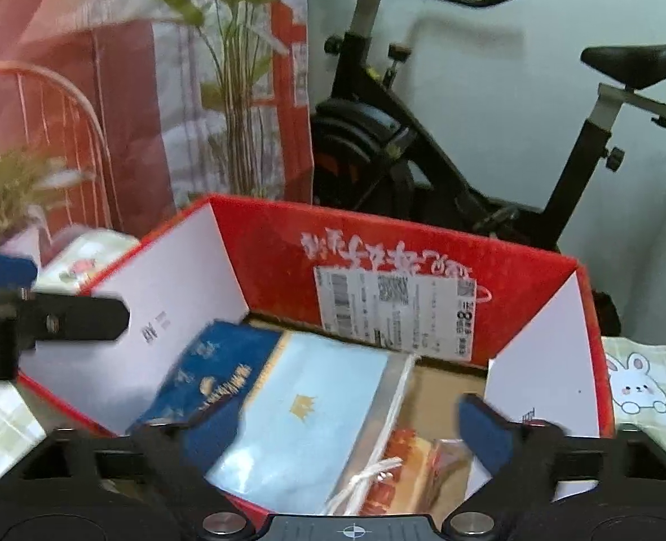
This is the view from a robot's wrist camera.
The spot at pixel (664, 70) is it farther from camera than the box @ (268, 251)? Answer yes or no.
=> Yes
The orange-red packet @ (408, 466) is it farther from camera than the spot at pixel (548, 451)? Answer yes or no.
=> Yes
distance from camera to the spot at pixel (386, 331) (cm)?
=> 34.4 cm
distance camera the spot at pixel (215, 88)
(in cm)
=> 71.0 cm
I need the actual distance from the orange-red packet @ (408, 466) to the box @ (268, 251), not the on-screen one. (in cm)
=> 21.0 cm
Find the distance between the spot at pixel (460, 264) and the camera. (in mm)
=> 294 mm
